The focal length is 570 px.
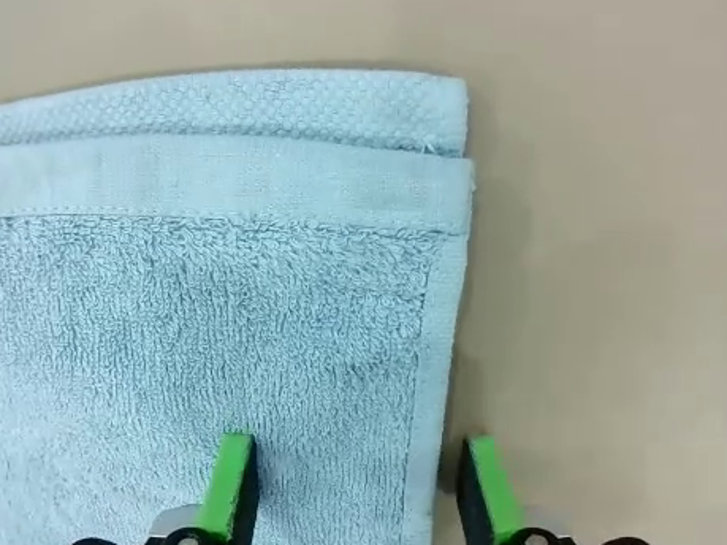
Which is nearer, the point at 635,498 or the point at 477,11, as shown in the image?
the point at 477,11

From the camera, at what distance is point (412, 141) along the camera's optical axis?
0.127 meters

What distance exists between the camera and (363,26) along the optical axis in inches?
4.92

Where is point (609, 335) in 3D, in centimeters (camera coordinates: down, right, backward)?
(1.6, 6.4, -14.0)

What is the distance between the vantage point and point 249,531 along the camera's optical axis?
118mm

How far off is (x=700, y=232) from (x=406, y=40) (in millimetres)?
88

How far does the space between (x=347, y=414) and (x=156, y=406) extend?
52 mm

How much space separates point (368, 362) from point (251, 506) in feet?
0.146

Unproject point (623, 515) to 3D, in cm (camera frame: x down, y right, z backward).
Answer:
(7.4, 8.1, -15.4)

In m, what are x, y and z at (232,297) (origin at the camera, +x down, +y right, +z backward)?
(0.006, -0.032, -0.136)

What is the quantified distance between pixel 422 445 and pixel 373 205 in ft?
0.201

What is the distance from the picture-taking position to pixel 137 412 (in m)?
0.145

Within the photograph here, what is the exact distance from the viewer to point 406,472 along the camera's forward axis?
14.1 cm

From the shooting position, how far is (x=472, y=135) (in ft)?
0.426

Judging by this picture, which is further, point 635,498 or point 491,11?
point 635,498

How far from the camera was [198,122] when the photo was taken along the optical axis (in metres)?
0.130

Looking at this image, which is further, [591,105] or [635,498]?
[635,498]

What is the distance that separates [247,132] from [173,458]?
8.9 cm

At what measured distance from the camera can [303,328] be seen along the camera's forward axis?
0.447ft

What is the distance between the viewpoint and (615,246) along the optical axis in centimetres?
13.4
